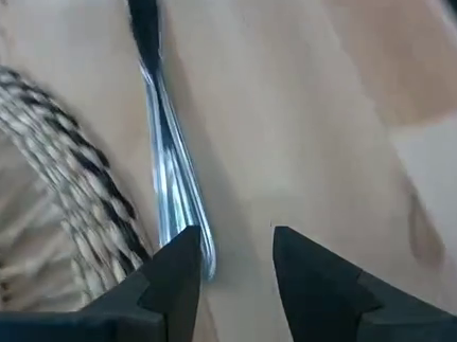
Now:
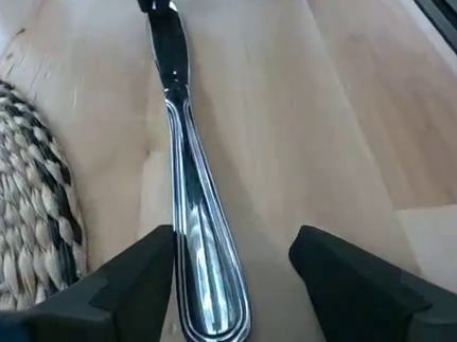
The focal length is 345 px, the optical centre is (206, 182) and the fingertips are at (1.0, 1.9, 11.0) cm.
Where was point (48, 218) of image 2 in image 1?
[101, 201]
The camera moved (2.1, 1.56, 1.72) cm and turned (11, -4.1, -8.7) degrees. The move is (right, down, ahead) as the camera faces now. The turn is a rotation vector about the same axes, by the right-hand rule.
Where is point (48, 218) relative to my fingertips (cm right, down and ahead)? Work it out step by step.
In image 1: (101, 201)
Lens distortion: small
With the camera's turn undone = (101, 201) rotated by (-11, 4.1, 8.7) degrees = (118, 253)
Shift in x = 118 - 48 = 70 px
Pixels from centre = 118 - 206 = -88 px
Depth = (focal length * move right - pixels from centre * move ahead) / shift = (345 * 2.1 - (-88) * 1.72) / 70 = (724.5 - (-151.36)) / 70 = 875.86 / 70 = 12.5 cm
Right of the camera = (x - centre x) * depth / focal length = (48 - 206) * 12.5 / 345 = -5.7 cm
Down from the camera = (y - centre y) * depth / focal length = (218 - 182) * 12.5 / 345 = 1.3 cm
Offset = (right, down, depth) - fingertips = (-5.7, 1.3, 12.5) - (1.0, 1.9, 11.0) = (-6.7, -0.6, 1.5) cm
Between the fingers? no
